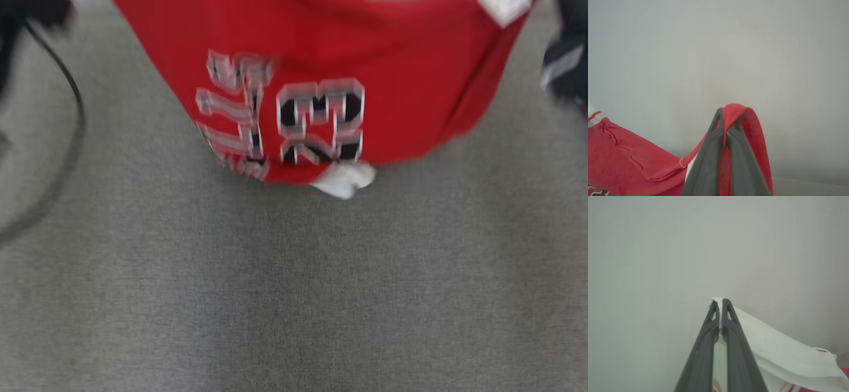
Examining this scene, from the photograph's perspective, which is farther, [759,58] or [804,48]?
[759,58]

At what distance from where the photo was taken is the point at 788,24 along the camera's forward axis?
0.300 m

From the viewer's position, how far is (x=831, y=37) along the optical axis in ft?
0.866

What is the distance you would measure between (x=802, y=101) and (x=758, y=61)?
0.517ft

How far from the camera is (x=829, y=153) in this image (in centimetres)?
33.5

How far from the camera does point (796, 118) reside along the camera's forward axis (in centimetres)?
35.8

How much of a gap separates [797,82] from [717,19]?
10.51 inches

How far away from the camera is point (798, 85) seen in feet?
1.069

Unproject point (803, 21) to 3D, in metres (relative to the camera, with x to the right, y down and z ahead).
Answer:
(0.187, -0.168, 0.283)

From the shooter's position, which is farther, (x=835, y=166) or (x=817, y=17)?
(x=835, y=166)

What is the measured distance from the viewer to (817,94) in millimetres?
310

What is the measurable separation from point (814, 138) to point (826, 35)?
0.269 metres

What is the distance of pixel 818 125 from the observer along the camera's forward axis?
1.090 feet

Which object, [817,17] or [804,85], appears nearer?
[817,17]

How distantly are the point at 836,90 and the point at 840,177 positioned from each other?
0.905 ft

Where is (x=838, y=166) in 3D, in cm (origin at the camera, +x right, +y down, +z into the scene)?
(34.8, 19.6, 33.2)

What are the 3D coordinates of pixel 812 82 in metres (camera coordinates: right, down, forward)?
(0.230, -0.040, 0.307)

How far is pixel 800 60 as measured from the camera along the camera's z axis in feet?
1.004

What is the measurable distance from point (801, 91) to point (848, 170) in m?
0.273

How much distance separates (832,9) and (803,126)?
0.281 m

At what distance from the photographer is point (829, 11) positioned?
0.254 m
